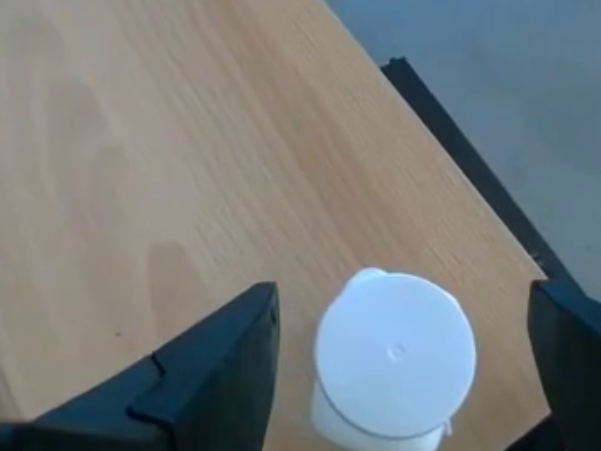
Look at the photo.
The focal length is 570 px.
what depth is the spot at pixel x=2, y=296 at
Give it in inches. Estimated at 9.4 in.
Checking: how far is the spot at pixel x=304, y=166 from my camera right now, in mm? Maybe 247 mm.
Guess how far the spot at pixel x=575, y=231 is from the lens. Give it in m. The depth is 1.226 m.
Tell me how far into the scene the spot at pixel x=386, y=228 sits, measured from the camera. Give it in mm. I'd estimate 235 mm.
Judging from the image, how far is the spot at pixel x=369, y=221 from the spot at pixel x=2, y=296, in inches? approx 5.9 in
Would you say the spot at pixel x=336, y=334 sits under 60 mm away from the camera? No.
